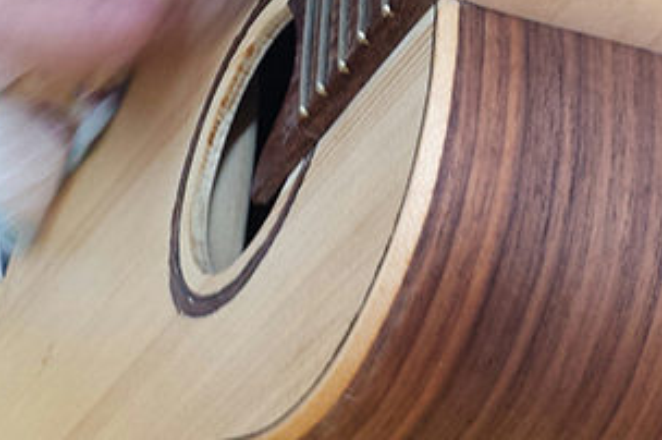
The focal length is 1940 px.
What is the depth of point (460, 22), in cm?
46.6
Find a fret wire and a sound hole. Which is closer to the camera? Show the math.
Fret wire: pixel (325, 11), depth ~ 52.4 cm
Sound hole: pixel (244, 157), depth ~ 59.7 cm
Compare the depths: 52.4 < 59.7
Answer: fret wire
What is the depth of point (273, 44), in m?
0.602
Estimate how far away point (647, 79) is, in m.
0.472
